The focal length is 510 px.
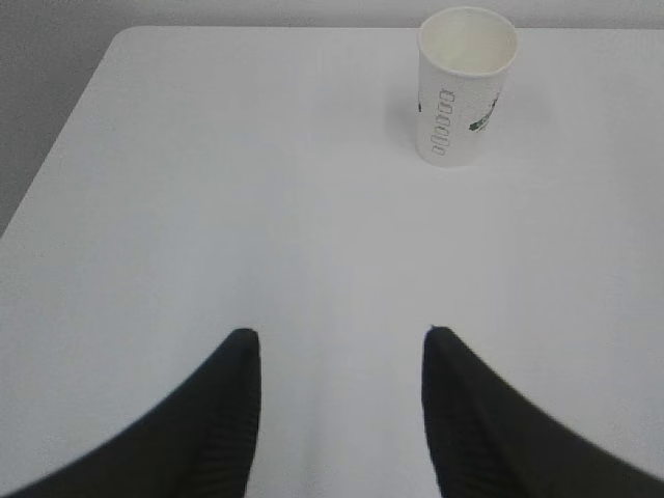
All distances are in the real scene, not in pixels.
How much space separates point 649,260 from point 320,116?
0.326 metres

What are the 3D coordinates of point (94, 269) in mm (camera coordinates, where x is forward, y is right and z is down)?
(424, -196, 31)

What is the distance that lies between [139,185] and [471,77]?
1.016 feet

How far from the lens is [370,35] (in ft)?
2.029

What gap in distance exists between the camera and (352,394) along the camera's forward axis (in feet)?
1.158

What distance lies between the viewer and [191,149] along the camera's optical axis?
1.671ft

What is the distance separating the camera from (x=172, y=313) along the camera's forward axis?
0.397 m

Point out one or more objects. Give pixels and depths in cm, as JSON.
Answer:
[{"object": "paper cup", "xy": [464, 88], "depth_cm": 39.8}]

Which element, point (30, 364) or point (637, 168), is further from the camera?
point (637, 168)

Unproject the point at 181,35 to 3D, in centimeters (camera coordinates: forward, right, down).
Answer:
(63.3, -18.6, -24.2)

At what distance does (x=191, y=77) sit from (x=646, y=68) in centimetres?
50.1

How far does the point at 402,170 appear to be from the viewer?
48.4 cm

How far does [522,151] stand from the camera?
493mm

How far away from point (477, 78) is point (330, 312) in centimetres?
21.0

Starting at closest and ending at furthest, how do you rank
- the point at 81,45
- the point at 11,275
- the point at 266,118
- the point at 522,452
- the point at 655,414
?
the point at 522,452 → the point at 655,414 → the point at 11,275 → the point at 266,118 → the point at 81,45

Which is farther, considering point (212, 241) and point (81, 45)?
point (81, 45)

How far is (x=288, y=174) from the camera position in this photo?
0.484 metres

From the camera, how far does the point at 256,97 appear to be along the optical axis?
1.827ft
